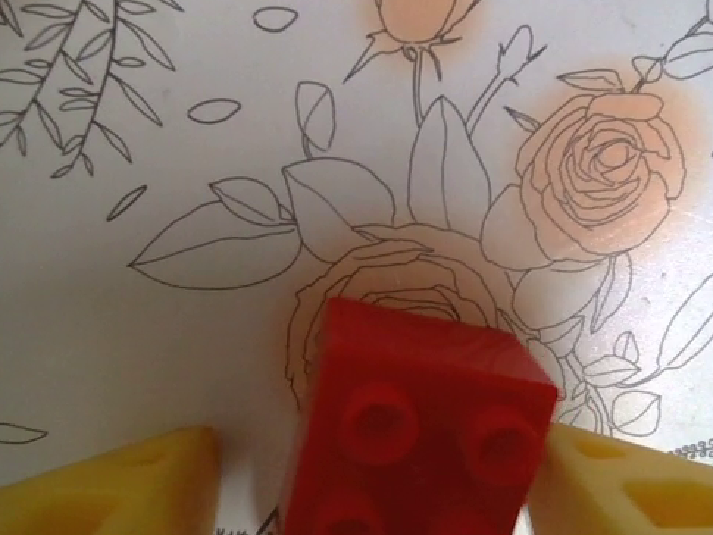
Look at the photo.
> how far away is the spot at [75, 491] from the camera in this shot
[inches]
I'd say 2.9 inches.
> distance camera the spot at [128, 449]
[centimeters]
Depth: 8.3 centimeters.
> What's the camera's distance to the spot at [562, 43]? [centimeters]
Approximately 8.2 centimeters.
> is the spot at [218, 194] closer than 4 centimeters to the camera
no
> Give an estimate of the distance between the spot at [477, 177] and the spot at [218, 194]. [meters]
I get 0.039 meters.
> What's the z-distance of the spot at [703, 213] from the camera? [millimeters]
The depth is 90 millimeters.
